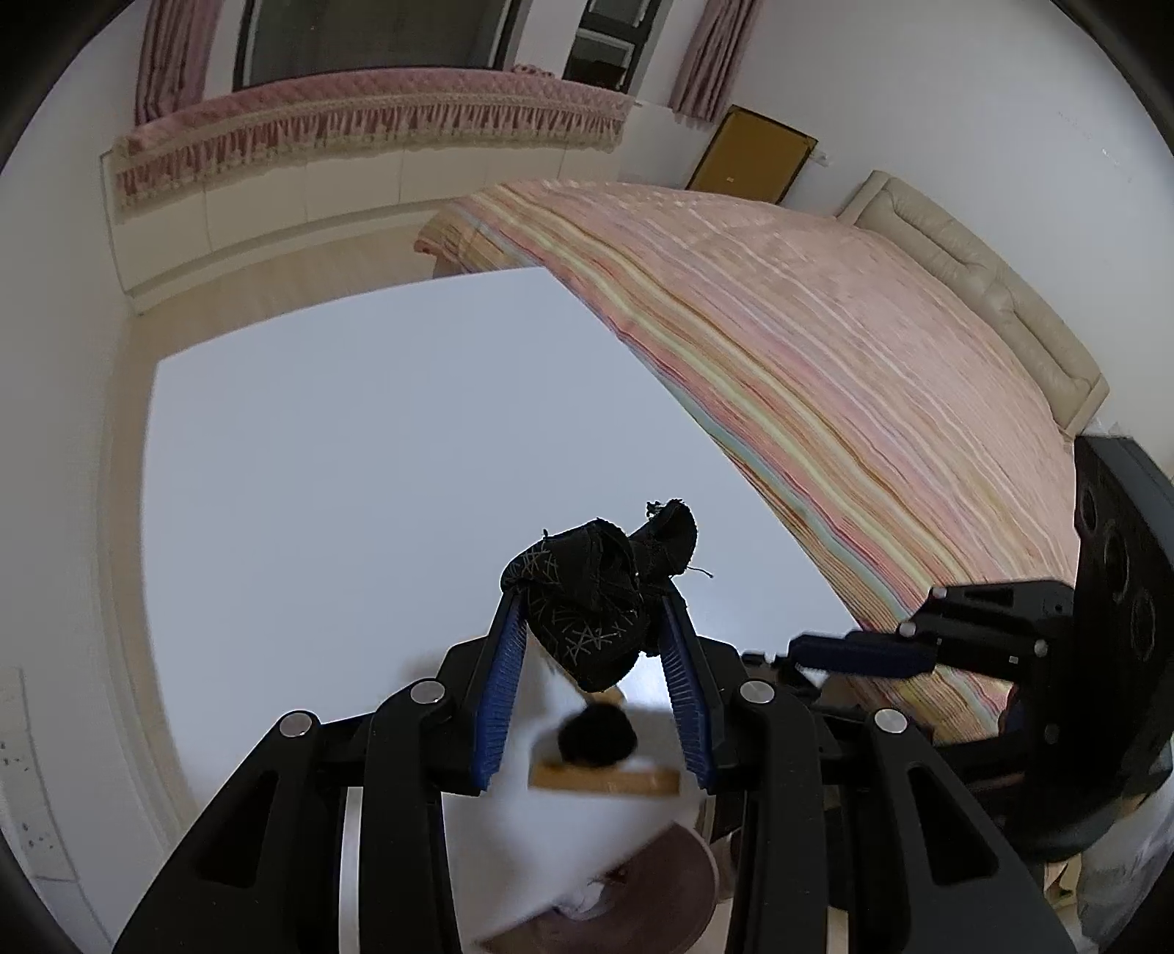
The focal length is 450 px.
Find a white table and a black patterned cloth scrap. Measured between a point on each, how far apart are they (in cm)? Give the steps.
White table: at (366, 439), depth ~ 22.1 cm
Black patterned cloth scrap: at (587, 595), depth ~ 12.1 cm
Offset in the image plane ~ 13.4 cm
Depth offset = 22.1 - 12.1 = 10.0 cm
Straight-line distance = sqrt(offset in the image plane**2 + depth offset**2) = sqrt(13.4**2 + 10.0**2) = 16.7 cm
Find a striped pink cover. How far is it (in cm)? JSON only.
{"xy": [843, 352], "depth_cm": 63.7}
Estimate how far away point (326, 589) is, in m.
0.171
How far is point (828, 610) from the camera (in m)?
0.237
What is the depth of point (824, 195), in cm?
190.9
